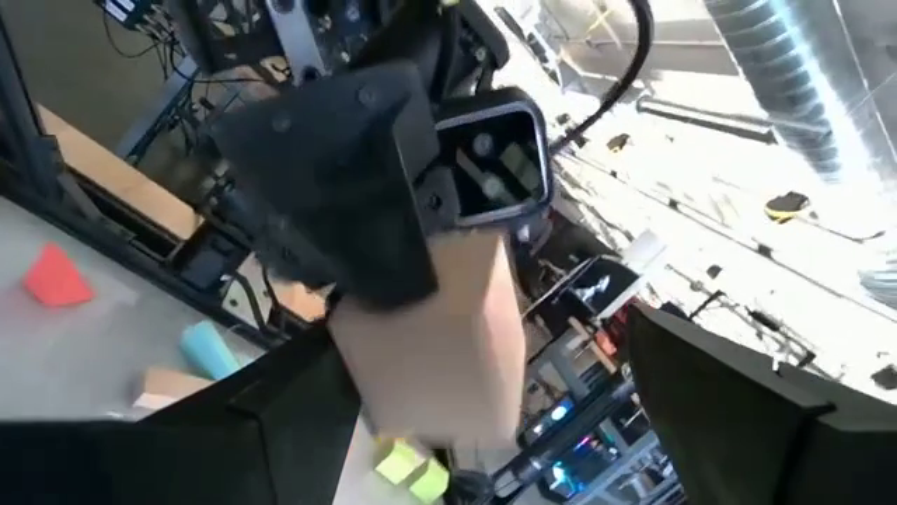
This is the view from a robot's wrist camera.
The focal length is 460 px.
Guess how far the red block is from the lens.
Approximately 34.3 centimetres.
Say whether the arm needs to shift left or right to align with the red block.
Left.
